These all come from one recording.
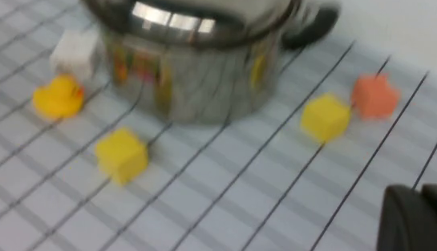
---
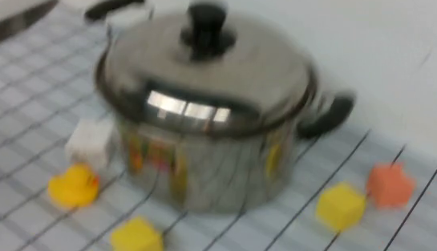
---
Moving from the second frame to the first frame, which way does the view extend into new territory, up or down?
down

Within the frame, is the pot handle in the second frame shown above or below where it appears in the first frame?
below

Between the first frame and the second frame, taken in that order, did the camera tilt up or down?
up

